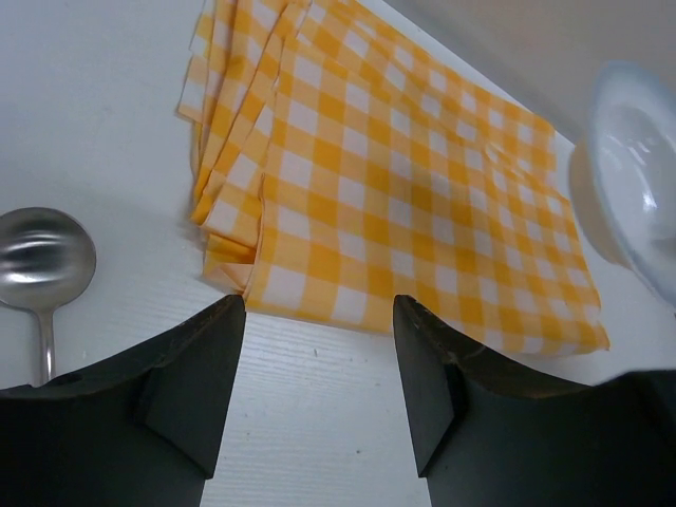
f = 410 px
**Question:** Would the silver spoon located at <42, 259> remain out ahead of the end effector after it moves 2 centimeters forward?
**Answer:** yes

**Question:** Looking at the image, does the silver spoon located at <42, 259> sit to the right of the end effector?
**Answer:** no

